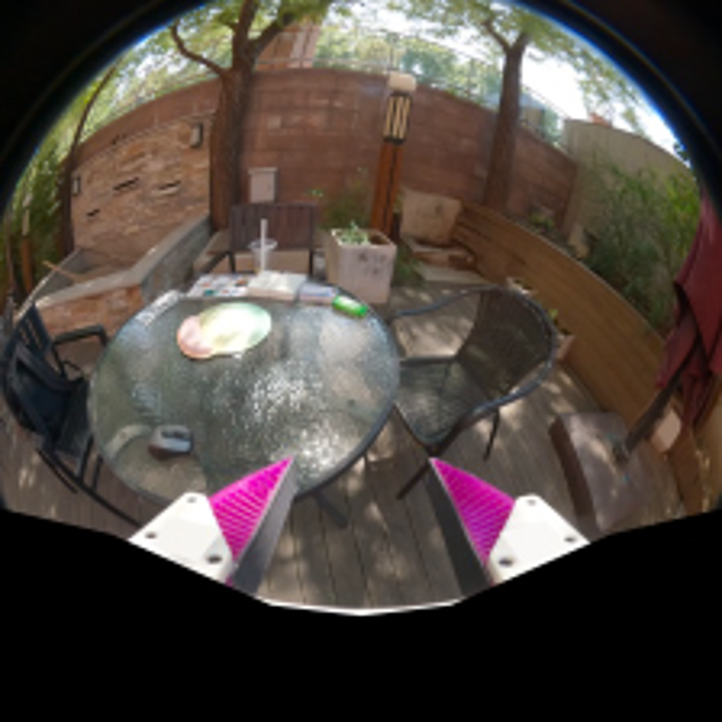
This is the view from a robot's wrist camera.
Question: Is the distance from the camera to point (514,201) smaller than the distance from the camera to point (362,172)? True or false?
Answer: False

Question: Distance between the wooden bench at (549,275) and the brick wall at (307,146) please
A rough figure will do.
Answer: Approx. 3.0 meters

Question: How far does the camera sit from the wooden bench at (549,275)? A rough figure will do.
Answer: Approx. 2.1 meters

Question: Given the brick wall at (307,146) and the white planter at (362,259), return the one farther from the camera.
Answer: The brick wall

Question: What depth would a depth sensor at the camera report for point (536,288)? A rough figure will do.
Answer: Approx. 2.3 meters

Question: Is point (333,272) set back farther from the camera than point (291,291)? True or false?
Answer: True

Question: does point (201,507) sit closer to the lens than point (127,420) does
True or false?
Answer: True

